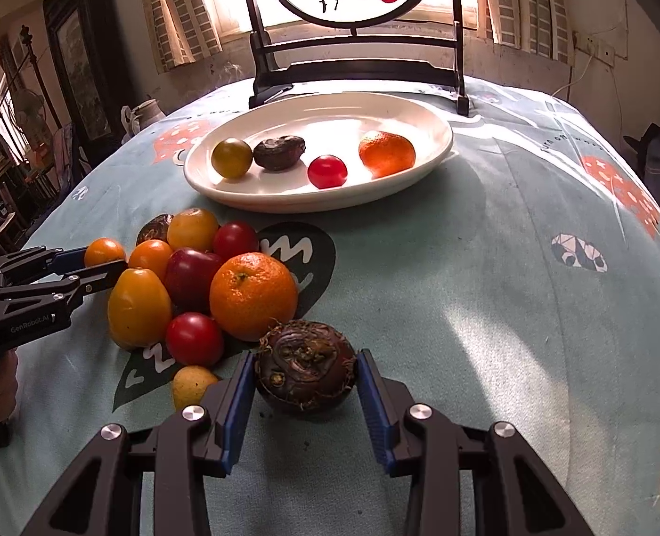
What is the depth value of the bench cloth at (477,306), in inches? Roughly 5.5 in.
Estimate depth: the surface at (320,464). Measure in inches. Around 4.0 in.
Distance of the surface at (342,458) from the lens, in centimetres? Its depth is about 10.3 cm.
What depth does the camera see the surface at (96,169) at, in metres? The surface at (96,169) sits about 0.364 m away.
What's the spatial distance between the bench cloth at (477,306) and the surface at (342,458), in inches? Around 4.0 in.
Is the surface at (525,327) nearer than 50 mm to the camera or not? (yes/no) no
